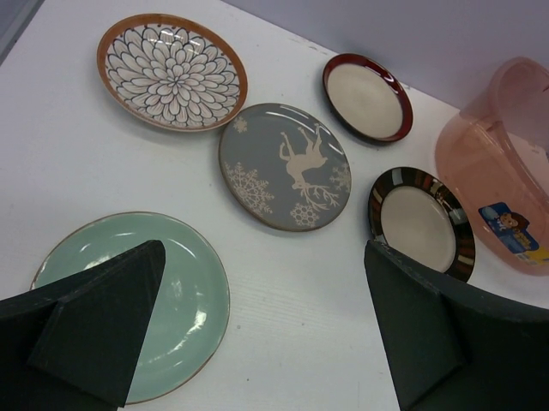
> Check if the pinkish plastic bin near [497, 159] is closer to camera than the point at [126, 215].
nope
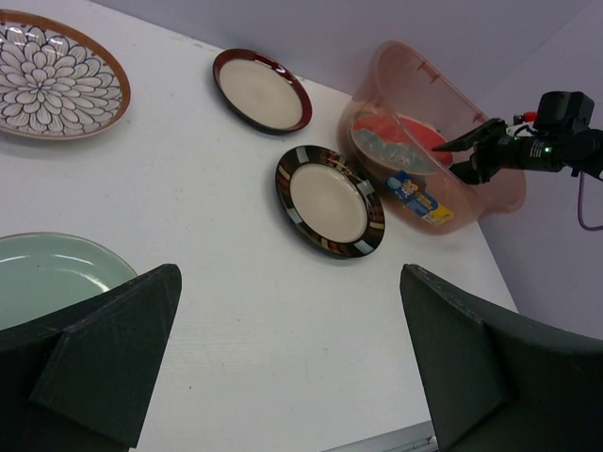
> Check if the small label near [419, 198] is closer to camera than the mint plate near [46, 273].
nope
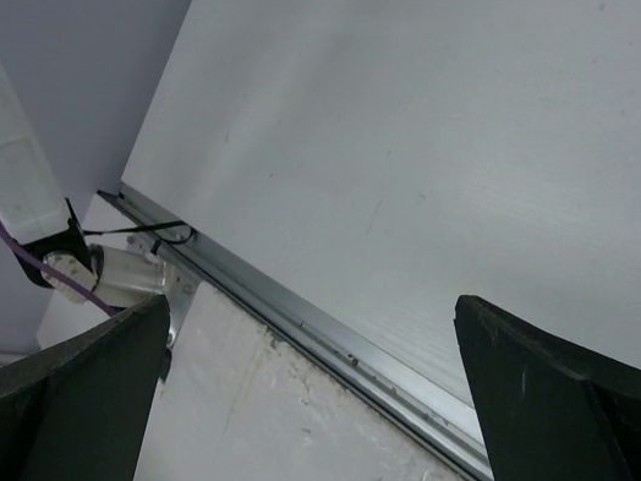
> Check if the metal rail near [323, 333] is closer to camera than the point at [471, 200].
nope
